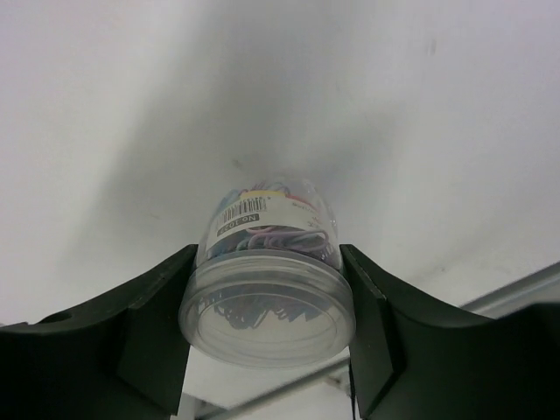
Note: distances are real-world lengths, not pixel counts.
Operator: Pixel (x=380, y=398) to pixel (x=496, y=207), how far?
Robot: approx. 12 cm
Operator: Out of pixel (x=380, y=398) and pixel (x=268, y=214), which is closer in?
Robot: pixel (x=380, y=398)
Operator: For this photo, is pixel (x=496, y=207) or pixel (x=84, y=248) closer to the camera?
Robot: pixel (x=496, y=207)
Operator: Which is at a greater distance from the camera, pixel (x=52, y=304) or pixel (x=416, y=406)?
Robot: pixel (x=52, y=304)
Operator: Distance of pixel (x=416, y=406) relative to pixel (x=175, y=339)?
Robot: approx. 8 cm
